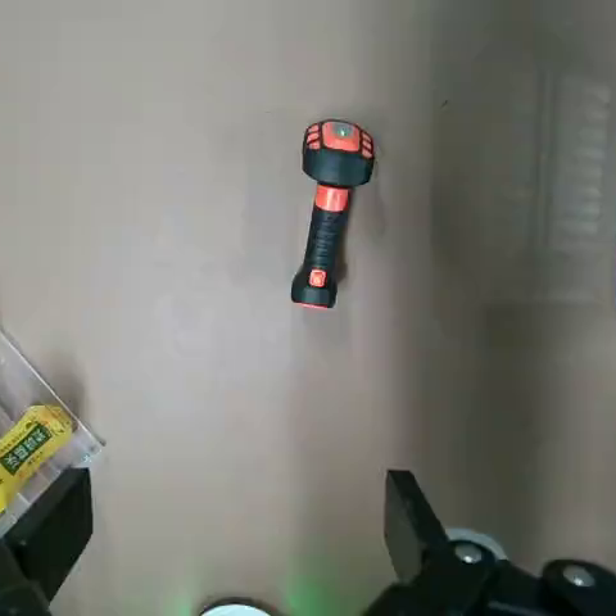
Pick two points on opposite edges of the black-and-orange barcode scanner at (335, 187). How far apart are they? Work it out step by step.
True size ≈ 18.4 cm
Endpoints: (327, 307), (341, 121)
Apparent size = √((341 - 327)² + (307 - 121)²) = 187 px
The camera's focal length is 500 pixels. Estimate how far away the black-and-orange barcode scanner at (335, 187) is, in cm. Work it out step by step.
Distance from the camera = focal length · true size / apparent size = 500 · 18.4 / 187 = 49.2 cm
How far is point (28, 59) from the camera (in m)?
0.545
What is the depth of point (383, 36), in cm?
52.1
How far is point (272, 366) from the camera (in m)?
0.612
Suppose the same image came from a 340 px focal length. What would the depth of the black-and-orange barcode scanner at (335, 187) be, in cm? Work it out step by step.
Distance from the camera = focal length · true size / apparent size = 340 · 18.4 / 187 = 33.5 cm
